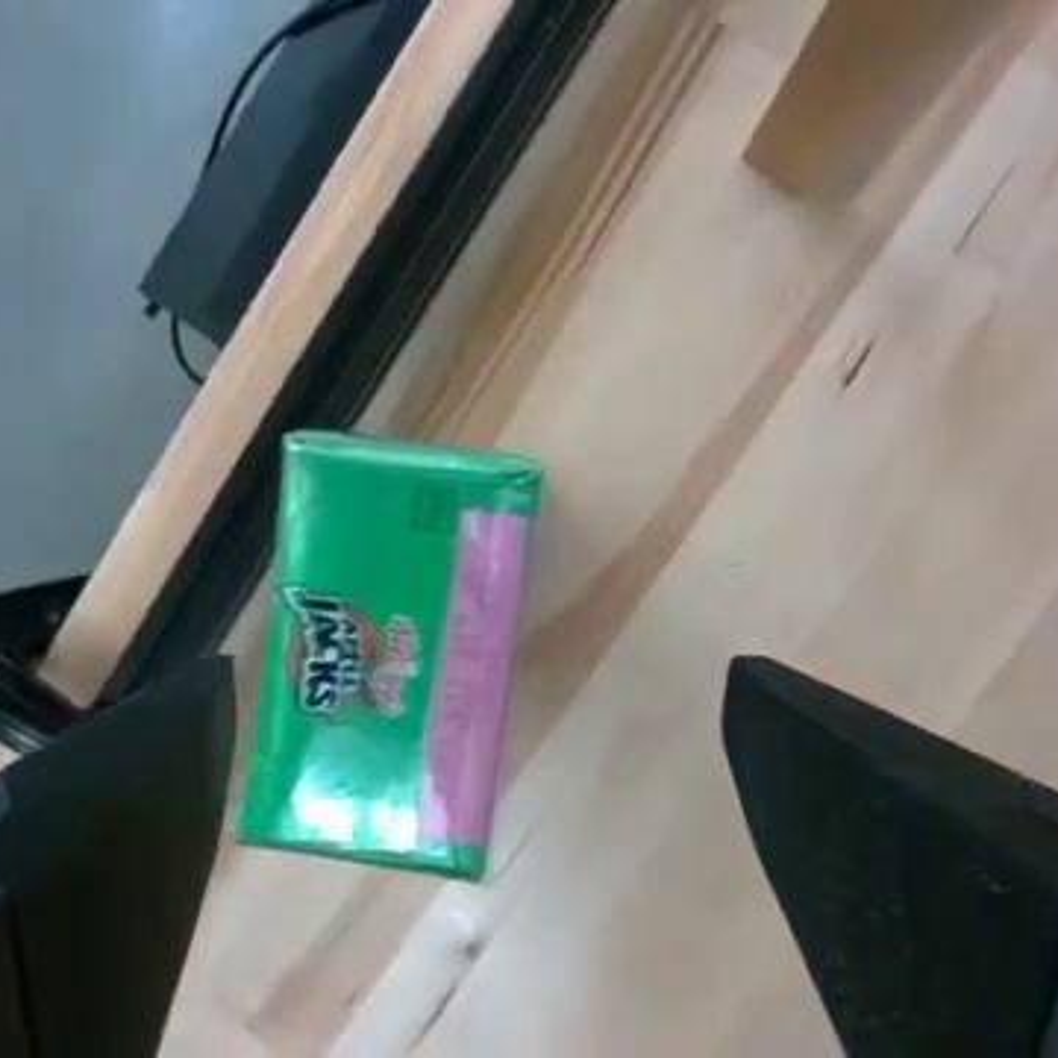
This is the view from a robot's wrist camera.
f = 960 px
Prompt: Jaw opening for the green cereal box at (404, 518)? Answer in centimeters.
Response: about 4.0 cm

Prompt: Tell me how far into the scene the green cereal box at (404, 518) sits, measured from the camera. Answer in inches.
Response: about 6.0 in

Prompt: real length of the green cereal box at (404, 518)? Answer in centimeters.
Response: about 6.8 cm

